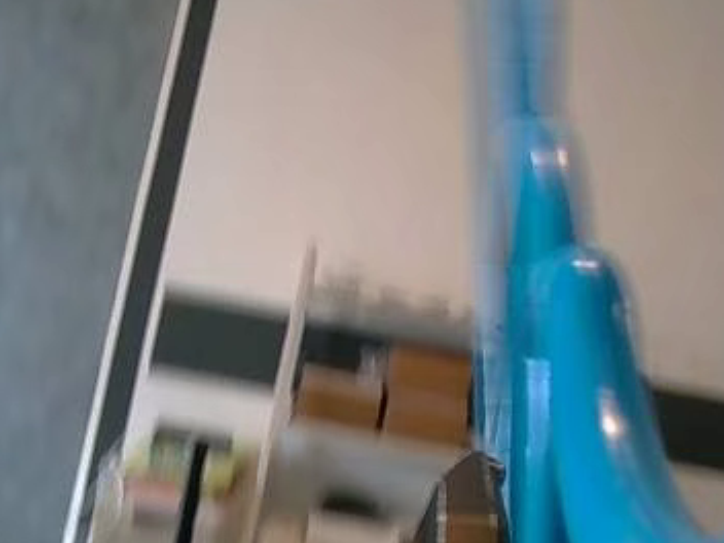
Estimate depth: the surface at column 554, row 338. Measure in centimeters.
6.2 cm
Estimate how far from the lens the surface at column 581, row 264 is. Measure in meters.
0.065 m
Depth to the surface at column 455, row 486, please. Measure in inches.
3.3 in
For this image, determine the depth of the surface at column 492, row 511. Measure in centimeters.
7.9 cm
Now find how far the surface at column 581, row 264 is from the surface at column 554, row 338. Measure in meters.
0.007 m
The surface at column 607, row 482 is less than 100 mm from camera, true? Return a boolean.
true
